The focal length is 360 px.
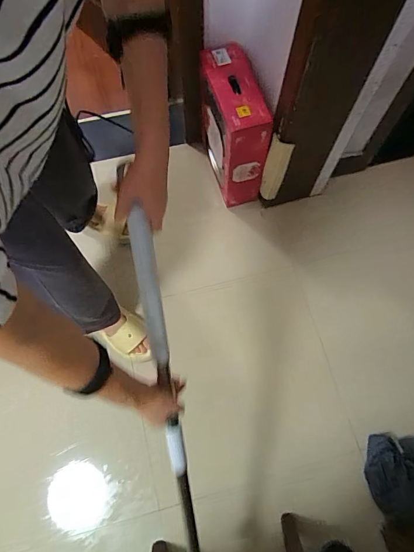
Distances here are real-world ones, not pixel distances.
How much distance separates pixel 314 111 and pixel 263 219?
0.481m

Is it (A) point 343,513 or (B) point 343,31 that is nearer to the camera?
(B) point 343,31

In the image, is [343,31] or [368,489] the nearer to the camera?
[343,31]

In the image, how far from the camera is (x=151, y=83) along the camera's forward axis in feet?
1.355

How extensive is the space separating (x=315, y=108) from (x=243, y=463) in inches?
40.53

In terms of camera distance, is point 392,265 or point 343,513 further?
point 392,265

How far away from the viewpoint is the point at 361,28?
75.9 cm

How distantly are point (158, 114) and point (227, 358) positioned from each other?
0.969 meters

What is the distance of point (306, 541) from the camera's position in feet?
3.272

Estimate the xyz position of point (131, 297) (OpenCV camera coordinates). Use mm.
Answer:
(-268, 78, 1294)

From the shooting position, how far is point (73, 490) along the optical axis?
1102 mm

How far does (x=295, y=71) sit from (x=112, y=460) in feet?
3.986

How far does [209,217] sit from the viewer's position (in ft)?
4.515

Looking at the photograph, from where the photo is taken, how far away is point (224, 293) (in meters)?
1.332

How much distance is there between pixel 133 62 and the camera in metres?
0.402

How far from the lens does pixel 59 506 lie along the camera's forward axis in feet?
3.533

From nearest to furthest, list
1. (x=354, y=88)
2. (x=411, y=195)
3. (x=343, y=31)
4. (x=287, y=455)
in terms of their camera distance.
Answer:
(x=343, y=31) → (x=354, y=88) → (x=287, y=455) → (x=411, y=195)

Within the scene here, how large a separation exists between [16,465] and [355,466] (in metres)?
1.009

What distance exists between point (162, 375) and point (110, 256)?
0.782m

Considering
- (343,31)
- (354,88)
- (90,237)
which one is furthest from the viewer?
(90,237)

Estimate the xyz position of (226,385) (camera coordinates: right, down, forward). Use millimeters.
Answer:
(64, 367, 1229)

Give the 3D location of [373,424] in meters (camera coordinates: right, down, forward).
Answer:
(0.516, 0.458, 1.128)

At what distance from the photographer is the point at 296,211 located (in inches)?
57.43
